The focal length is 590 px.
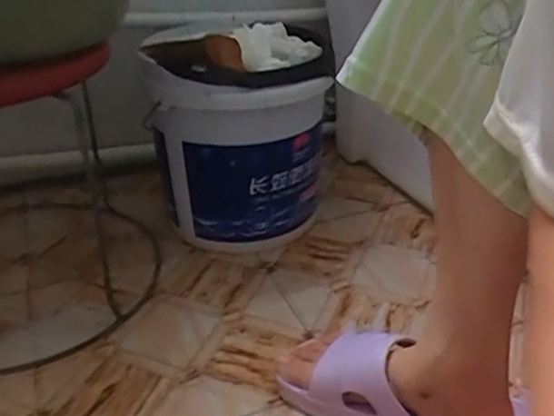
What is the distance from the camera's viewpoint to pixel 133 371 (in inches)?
24.85

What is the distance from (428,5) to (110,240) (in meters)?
0.608

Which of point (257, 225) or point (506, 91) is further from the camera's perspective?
point (257, 225)

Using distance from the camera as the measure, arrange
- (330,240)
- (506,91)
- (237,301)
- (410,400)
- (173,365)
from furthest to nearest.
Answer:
1. (330,240)
2. (237,301)
3. (173,365)
4. (410,400)
5. (506,91)

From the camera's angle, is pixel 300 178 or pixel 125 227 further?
pixel 125 227

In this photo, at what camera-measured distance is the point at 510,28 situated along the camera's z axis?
362mm

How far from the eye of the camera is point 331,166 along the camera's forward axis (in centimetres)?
108.9

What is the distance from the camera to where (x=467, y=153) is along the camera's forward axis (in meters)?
0.406

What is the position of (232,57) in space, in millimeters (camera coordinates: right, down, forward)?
(-54, -184, 721)

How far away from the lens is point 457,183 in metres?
0.436

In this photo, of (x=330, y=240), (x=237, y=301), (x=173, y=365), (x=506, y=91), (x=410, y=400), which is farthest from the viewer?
(x=330, y=240)

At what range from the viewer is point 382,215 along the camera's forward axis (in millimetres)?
895

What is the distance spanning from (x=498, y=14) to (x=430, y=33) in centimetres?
4.7

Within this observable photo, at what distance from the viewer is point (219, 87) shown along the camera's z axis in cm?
70.1

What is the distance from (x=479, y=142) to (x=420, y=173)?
0.596 m

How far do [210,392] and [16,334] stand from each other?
0.789 ft

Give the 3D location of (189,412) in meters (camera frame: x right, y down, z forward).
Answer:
(-0.087, 0.204, 0.586)

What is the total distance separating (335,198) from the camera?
0.955 metres

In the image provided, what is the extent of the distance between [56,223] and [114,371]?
33.5 cm

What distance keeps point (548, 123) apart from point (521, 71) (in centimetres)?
4.0

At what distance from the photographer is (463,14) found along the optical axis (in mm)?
372

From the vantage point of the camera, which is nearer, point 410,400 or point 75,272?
point 410,400

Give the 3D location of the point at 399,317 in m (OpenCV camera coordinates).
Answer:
(0.146, 0.131, 0.704)
